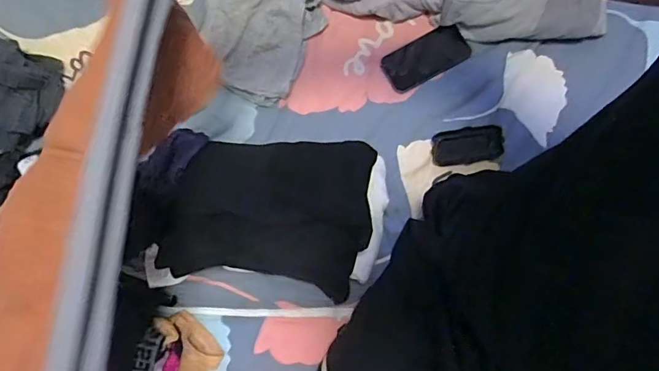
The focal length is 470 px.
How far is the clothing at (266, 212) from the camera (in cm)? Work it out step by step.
Edge pixels: (163, 235), (372, 234)
True size across the view ≈ 29.3 cm
Apparent size = √((372 - 163)² + (235 - 234)²) = 209 px
Distance from the camera = focal length · true size / apparent size = 470 · 29.3 / 209 = 65.9 cm
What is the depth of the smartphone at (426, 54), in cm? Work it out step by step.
Edge pixels: (387, 78), (463, 37)
True size across the view ≈ 14.5 cm
Apparent size = √((463 - 387)² + (78 - 37)²) = 86 px
Distance from the camera = focal length · true size / apparent size = 470 · 14.5 / 86 = 79.2 cm
